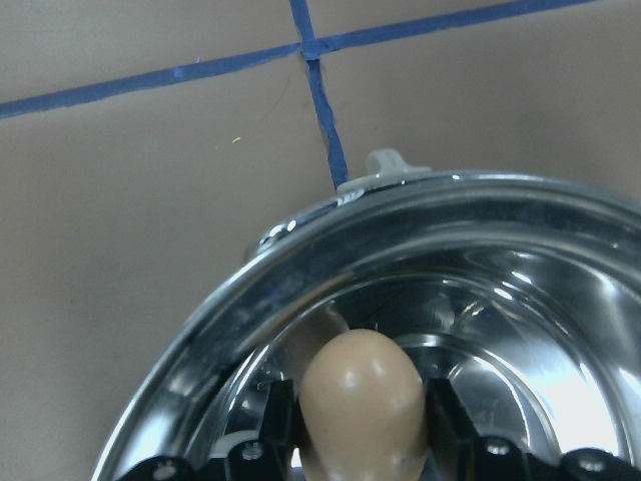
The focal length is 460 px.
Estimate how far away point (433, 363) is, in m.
0.200
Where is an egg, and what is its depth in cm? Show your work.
Pixel: (362, 396)
Edge pixels: (300, 405), (424, 405)
Size in the image = 424 - 300 = 124 px
Physical size: about 3.7 cm
Depth = focal length * physical size / size in the image = 460 * 3.7 / 124 = 13.7 cm
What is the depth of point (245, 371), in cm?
16.7
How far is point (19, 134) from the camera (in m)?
0.251
